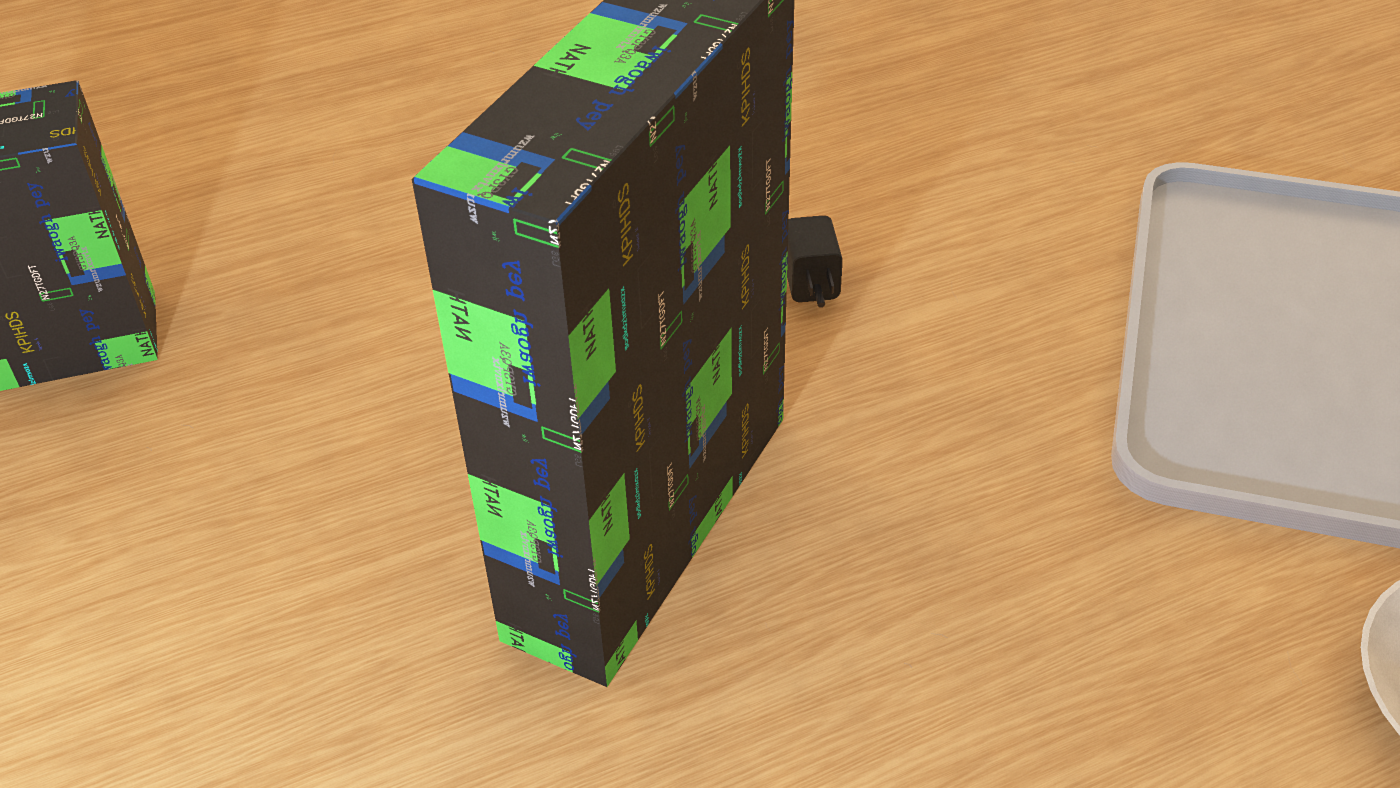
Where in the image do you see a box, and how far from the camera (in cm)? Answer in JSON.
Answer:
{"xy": [615, 308], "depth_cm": 58.9}

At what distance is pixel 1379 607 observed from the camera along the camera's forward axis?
714 mm

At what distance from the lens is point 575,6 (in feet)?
3.854

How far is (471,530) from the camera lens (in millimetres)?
790

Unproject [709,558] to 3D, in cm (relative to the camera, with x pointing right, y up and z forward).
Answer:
(0.5, -8.5, 77.4)

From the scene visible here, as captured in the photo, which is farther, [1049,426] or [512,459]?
[1049,426]

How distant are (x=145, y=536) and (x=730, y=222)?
36.4 cm

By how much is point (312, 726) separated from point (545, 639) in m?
0.116

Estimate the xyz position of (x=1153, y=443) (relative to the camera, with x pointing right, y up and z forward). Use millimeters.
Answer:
(249, -27, 821)

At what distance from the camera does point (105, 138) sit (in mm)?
1057

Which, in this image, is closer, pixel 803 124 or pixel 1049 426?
pixel 1049 426

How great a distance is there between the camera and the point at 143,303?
2.894 ft

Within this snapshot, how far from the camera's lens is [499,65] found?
1115mm

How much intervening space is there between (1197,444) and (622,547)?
0.342 metres

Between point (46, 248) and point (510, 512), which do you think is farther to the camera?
point (46, 248)

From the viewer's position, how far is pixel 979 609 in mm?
747

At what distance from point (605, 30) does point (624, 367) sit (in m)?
0.138

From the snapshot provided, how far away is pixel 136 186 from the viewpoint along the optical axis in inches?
39.99
